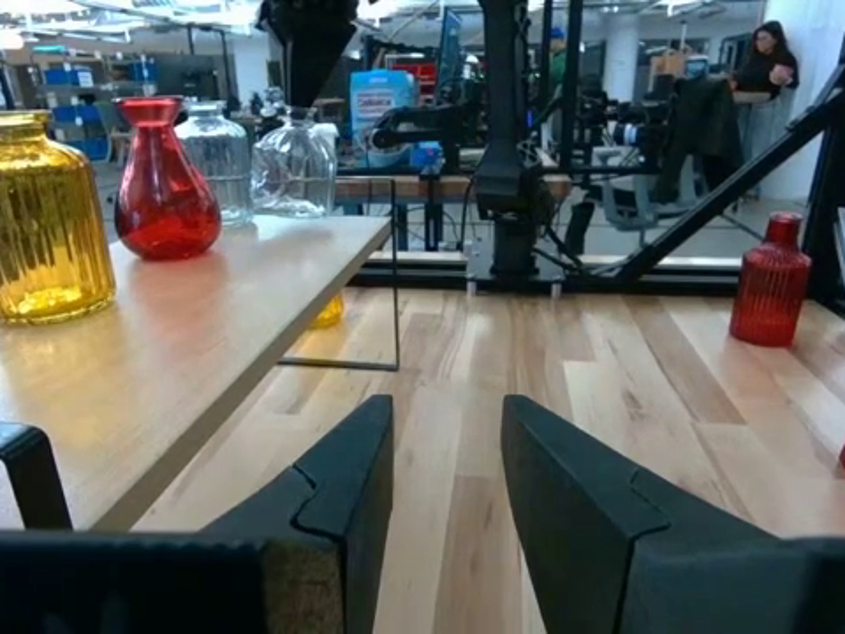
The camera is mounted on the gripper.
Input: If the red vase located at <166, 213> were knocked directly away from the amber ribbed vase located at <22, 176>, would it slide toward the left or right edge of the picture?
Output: Right.
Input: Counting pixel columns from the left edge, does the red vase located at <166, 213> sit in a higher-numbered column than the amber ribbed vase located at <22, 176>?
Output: Yes.
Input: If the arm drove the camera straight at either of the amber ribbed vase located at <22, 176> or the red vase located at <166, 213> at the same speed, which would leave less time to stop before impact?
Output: The amber ribbed vase.
